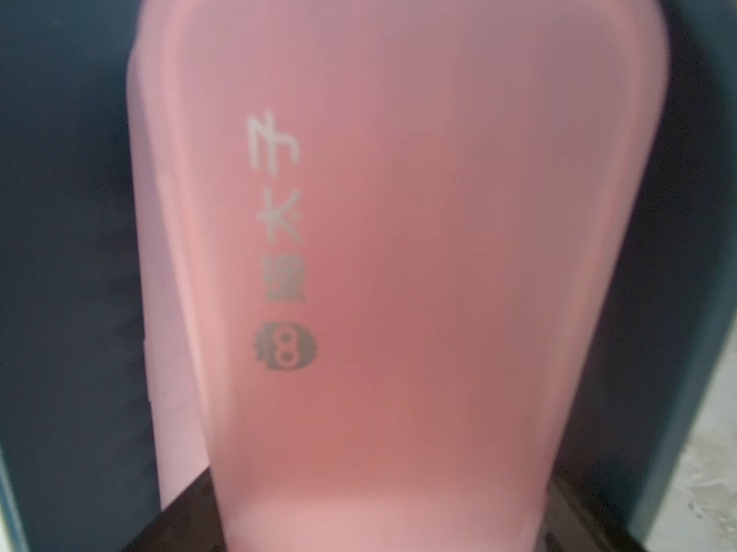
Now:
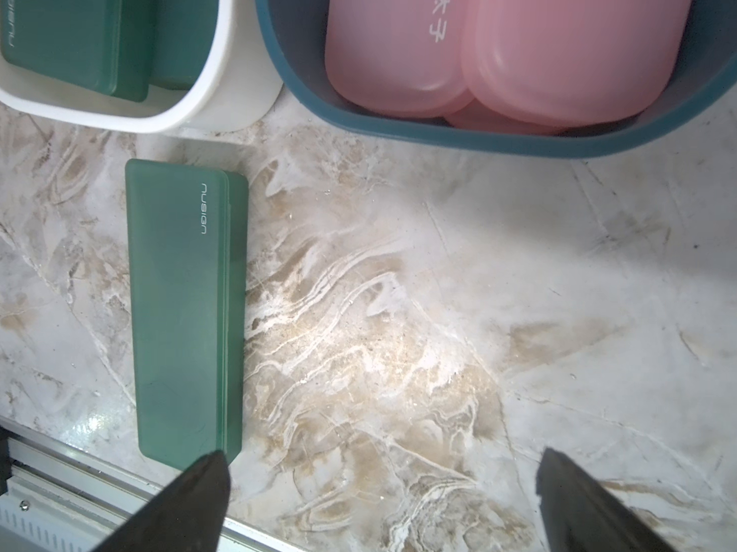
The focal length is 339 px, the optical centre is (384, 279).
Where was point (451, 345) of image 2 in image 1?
out of view
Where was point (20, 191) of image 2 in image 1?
out of view
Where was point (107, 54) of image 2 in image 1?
out of view
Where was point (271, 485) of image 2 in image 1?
out of view
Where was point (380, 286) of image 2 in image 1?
out of view
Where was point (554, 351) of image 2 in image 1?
out of view
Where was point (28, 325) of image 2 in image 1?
out of view
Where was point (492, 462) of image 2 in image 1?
out of view
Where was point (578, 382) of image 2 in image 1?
out of view
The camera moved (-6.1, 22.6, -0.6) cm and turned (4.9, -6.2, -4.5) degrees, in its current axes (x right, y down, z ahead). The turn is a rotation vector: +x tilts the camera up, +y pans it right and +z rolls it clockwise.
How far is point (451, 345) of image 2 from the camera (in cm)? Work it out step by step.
Match in image 1: out of view, so can't triangulate
Depth by eye: about 20.0 cm
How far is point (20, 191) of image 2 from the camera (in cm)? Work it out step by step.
Match in image 1: out of view, so can't triangulate
Depth by eye: about 27.0 cm
